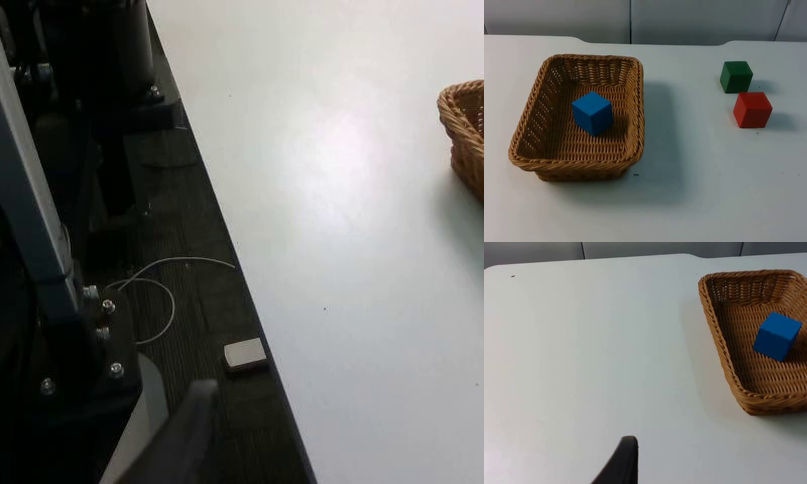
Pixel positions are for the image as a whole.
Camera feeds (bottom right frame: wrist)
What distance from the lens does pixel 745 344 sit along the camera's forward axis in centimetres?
55.3

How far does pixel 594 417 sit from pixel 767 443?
0.831ft

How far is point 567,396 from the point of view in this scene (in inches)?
19.75

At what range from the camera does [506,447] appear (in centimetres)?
45.0

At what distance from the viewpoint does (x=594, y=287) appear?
0.692 m

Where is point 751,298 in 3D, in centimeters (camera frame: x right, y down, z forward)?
(21.0, -14.3, 63.1)

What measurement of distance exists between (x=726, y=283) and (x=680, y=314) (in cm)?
11.0

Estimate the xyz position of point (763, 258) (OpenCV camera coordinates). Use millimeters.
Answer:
(277, -263, 744)

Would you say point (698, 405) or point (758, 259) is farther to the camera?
point (758, 259)

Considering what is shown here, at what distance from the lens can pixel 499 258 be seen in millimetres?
822

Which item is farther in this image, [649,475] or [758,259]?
[758,259]

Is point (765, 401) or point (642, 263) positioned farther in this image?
point (642, 263)

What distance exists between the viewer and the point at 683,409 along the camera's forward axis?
18.70 inches

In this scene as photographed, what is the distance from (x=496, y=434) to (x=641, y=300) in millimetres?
377

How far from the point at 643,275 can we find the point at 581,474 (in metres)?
0.472

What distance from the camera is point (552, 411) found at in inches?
19.10

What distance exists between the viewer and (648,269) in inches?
28.84

